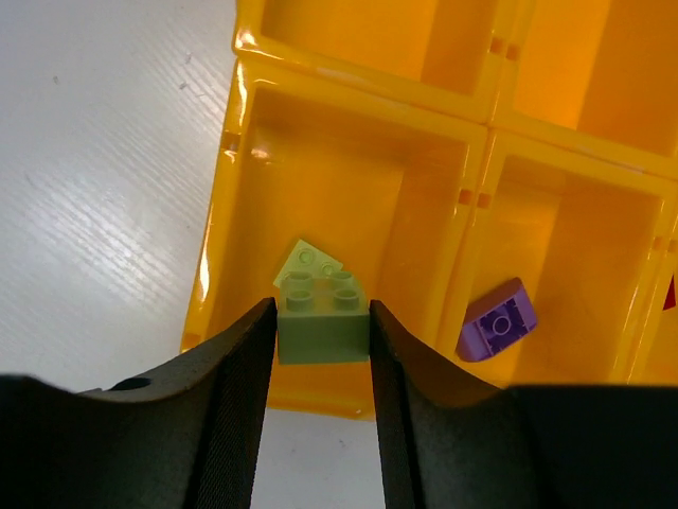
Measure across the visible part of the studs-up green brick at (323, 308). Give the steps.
Physical size: about 3.2 cm
Edges: (323, 278), (323, 362)
Size in the image = 362 - 278 = 84 px
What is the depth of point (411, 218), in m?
0.241
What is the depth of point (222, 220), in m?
0.178
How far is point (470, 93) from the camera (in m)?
0.192
